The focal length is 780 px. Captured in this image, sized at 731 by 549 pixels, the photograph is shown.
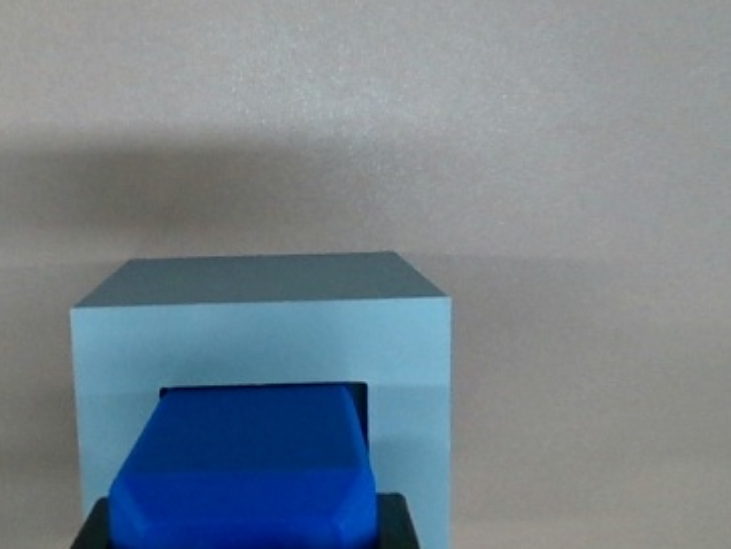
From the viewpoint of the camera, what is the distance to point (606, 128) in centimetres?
27.0

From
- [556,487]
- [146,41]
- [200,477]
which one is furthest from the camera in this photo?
[556,487]

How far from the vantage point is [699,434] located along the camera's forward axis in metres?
0.292

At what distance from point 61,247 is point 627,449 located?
211 millimetres

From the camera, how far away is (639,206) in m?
0.276

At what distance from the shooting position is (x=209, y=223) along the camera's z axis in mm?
257

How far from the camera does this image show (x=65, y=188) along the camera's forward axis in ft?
0.818

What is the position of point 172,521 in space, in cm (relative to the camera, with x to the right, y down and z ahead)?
(-3.3, 4.3, 13.3)

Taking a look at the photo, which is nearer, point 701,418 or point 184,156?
point 184,156

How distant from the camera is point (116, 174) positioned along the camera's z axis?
0.251 metres

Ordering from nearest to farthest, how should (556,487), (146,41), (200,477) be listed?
(200,477) → (146,41) → (556,487)

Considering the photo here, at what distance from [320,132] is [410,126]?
0.100 feet

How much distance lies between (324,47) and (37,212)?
109 millimetres

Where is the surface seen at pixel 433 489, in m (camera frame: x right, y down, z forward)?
(0.016, 0.053, 0.196)

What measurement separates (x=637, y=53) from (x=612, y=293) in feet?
0.271

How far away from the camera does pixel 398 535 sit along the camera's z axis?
131mm

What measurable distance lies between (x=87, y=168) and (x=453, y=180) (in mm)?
122

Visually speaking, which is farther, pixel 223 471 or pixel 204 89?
pixel 204 89

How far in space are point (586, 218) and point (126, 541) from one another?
0.639 ft

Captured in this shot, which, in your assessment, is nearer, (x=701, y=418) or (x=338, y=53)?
(x=338, y=53)

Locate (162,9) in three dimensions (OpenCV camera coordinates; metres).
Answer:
(-0.066, -0.086, 0.245)

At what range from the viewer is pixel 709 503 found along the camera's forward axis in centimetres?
29.7

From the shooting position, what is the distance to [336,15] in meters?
0.252
